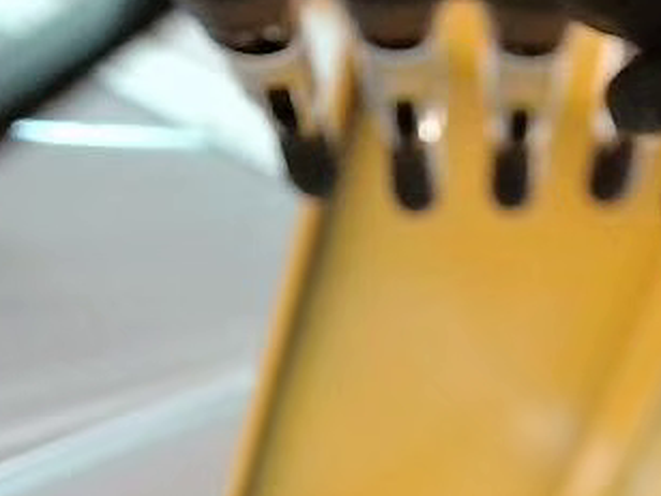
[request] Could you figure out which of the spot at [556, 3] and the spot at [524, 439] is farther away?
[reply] The spot at [524, 439]
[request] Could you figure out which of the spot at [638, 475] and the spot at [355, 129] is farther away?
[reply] The spot at [355, 129]
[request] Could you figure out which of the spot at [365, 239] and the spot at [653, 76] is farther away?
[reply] The spot at [365, 239]
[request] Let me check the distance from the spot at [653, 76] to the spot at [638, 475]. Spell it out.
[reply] Eleven centimetres
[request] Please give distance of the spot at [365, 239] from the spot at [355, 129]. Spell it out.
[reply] Four centimetres
